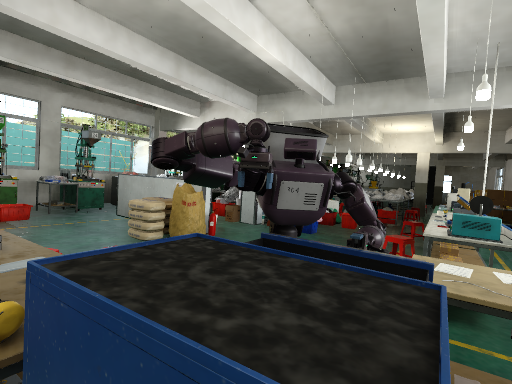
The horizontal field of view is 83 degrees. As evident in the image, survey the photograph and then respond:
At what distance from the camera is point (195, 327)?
37.3 cm

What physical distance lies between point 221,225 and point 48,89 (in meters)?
6.42

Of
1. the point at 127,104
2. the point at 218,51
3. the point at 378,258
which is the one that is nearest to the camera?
the point at 378,258

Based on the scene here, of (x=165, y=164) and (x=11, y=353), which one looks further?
(x=165, y=164)

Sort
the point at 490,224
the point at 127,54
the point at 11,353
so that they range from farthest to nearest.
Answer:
the point at 127,54 → the point at 490,224 → the point at 11,353

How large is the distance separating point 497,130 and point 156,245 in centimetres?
1445.1

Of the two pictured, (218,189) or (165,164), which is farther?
(218,189)

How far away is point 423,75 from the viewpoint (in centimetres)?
635.3

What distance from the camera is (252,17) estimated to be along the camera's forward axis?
420.0 cm

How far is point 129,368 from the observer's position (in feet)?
1.24

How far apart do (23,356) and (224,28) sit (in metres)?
4.29

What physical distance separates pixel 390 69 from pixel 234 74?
138.32 inches

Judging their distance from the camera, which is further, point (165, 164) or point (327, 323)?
point (165, 164)

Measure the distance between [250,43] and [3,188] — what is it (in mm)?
6151

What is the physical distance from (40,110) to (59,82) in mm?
997

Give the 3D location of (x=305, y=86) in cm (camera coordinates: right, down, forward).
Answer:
(105.6, -225.1, 618.2)

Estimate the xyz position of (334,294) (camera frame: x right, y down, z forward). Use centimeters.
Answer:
(14.0, 18.3, 51.6)

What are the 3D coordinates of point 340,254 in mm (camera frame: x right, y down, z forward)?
(305, 225, 1045)

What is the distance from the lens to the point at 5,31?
18.151 feet

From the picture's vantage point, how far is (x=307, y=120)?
797.2cm

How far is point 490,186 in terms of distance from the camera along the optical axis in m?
21.56

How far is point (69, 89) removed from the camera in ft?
28.50

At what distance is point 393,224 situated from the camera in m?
9.33
